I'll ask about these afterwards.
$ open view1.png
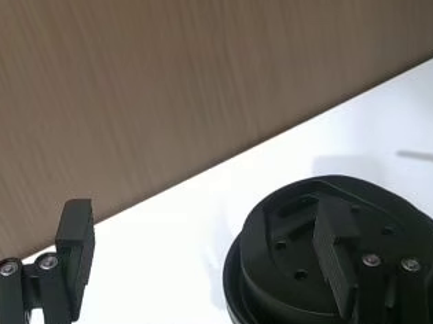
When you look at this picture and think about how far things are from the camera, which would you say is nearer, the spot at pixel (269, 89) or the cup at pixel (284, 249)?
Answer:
cup at pixel (284, 249)
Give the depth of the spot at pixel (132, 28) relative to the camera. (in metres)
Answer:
0.382
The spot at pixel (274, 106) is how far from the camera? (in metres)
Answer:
0.477
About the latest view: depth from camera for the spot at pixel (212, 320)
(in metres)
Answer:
0.337
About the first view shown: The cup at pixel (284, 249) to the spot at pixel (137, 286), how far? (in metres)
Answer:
0.183
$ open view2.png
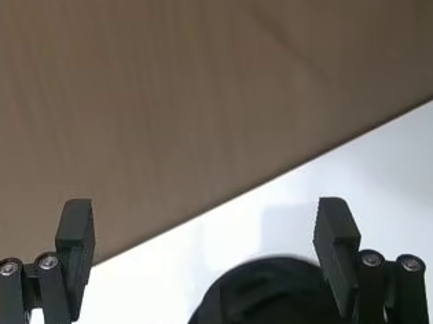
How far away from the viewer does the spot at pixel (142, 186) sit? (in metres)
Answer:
0.456
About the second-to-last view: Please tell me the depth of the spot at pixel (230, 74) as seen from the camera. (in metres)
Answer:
0.440
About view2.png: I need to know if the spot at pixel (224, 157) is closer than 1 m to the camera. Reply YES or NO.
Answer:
YES
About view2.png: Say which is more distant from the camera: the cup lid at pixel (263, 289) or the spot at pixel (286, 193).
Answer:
spot at pixel (286, 193)
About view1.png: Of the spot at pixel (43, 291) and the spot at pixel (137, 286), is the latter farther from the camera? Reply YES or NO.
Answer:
YES
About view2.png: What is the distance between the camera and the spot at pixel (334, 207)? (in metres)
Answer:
0.179
